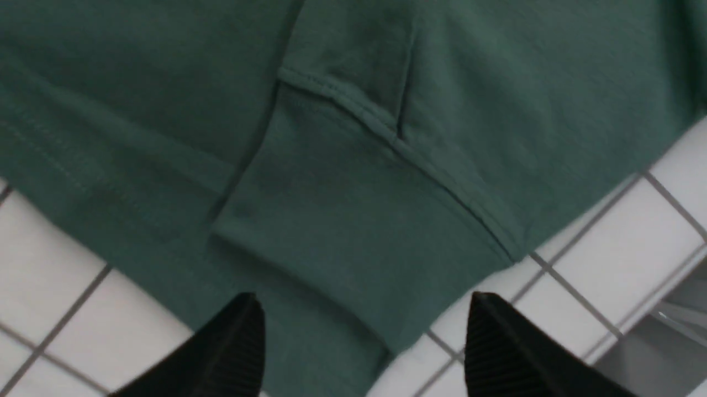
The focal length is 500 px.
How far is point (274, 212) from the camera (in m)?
0.182
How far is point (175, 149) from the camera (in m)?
0.171
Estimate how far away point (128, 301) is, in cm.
18.3
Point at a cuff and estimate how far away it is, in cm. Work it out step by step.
Pixel: (343, 242)
Edges: (256, 154), (464, 292)
Size in pixels = √((464 − 256)² + (292 − 154)²) = 250 px
Physical size ≈ 9.4 cm
Distance from the camera = focal length × physical size / size in pixels = 500 × 9.4 / 250 = 18.8 cm
